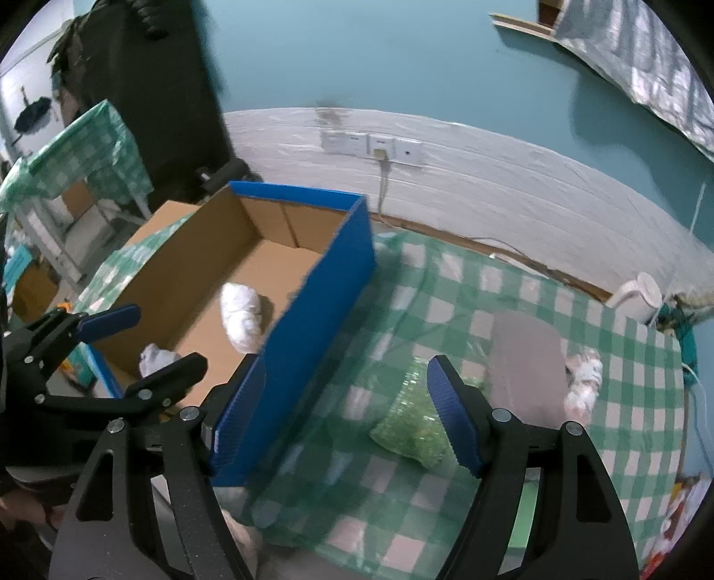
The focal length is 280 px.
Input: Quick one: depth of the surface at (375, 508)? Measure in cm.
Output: 19.6 cm.
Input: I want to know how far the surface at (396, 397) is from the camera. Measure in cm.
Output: 26.4 cm.
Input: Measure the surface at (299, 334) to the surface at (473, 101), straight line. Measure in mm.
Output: 678 mm.
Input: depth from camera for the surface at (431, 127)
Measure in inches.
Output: 24.8 in.
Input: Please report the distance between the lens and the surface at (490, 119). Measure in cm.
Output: 52.4 cm.
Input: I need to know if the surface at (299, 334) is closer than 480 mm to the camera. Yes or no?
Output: Yes.
